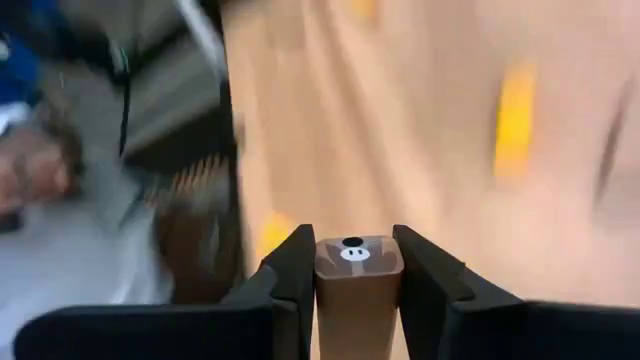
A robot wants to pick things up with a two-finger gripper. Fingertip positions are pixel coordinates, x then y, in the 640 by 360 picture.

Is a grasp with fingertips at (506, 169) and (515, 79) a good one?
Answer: Yes

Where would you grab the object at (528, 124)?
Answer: [[486, 122], [548, 122]]

